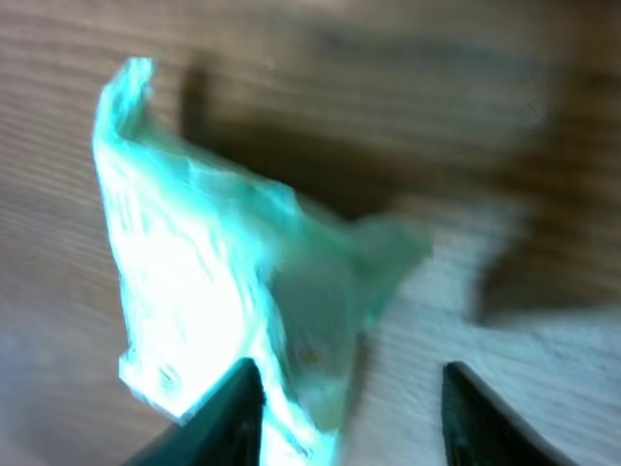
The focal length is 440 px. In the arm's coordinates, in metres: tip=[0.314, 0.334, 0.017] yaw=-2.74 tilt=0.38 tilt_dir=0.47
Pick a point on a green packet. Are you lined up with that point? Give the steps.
Green packet: pixel (257, 279)
Where the gripper would land: (395, 320)
Error right in the image ≈ -0.024 m
Error up in the image ≈ 0.021 m
Image right, in the arm's axes = (cos(yaw), sin(yaw)) = (cos(-2.74), sin(-2.74)) = (-0.920, -0.391)
Image up, in the arm's axes = (-sin(yaw), cos(yaw)) = (0.391, -0.920)
Move = error right * image right + error up * image up = -0.024 * (-0.920, -0.391) + 0.021 * (0.391, -0.920) = (0.030, -0.010) m
Target = tip + move = (0.314, 0.334) + (0.030, -0.010) = (0.344, 0.324) m
Distance to move = sqrt(0.030^2 + (-0.010)^2) = 0.032 m
Lined up (within 0.02 m)? 0.032 >= 0.02, so no
